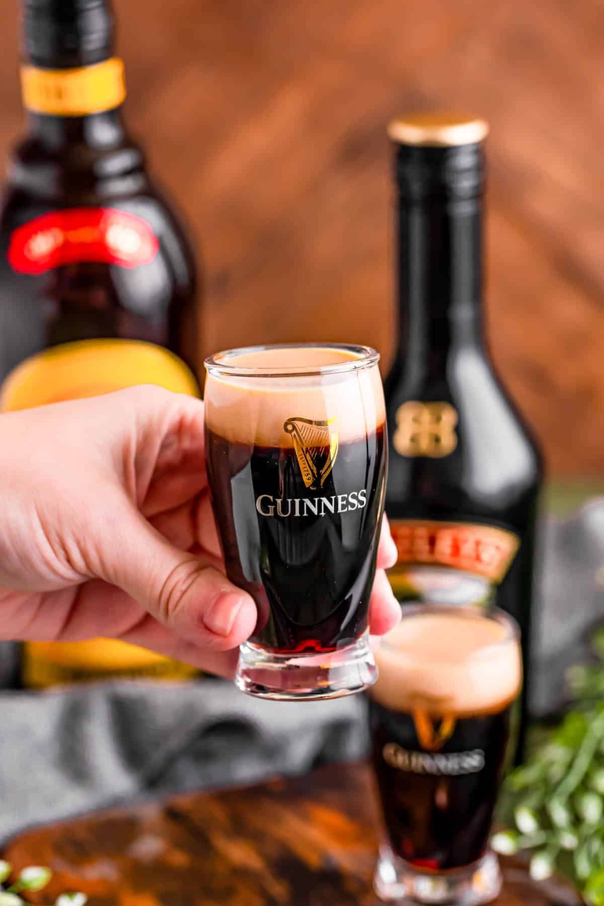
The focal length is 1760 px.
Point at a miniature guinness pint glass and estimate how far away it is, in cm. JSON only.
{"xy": [300, 508], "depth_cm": 41.0}
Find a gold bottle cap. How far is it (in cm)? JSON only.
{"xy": [437, 130], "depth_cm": 54.8}
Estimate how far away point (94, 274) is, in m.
0.61
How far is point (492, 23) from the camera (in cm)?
71.4
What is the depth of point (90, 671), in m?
0.65
